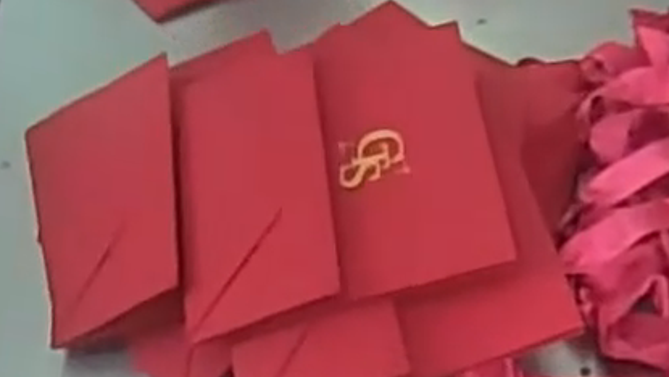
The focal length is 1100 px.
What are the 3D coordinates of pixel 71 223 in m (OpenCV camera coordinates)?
(-0.124, 0.016, 0.535)

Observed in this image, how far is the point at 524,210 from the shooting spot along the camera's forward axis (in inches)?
17.95

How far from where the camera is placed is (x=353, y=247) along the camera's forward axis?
0.462 meters

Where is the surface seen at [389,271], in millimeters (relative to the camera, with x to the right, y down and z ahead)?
(23, 34, 453)

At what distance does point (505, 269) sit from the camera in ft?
1.449

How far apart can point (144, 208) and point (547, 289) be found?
18.8 cm

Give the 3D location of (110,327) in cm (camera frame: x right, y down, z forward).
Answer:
(-9.7, 6.0, 48.8)

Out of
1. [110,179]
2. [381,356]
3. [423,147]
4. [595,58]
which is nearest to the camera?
[381,356]

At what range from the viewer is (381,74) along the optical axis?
1.679ft

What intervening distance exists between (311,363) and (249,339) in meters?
0.030

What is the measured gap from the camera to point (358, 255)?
459mm

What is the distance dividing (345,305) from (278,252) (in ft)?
0.132

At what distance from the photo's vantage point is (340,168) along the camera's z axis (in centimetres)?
49.0

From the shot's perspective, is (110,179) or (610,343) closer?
(610,343)

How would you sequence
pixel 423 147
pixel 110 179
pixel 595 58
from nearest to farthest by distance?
pixel 423 147 → pixel 110 179 → pixel 595 58

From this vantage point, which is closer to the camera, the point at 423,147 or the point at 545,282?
the point at 545,282

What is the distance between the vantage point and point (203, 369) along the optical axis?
1.577ft

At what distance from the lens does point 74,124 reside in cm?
57.7

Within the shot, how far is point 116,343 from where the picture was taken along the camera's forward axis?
504 mm

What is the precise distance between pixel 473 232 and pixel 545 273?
3.4 centimetres

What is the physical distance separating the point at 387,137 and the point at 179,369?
0.135m

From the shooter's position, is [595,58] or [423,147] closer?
[423,147]

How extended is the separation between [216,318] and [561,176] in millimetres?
187
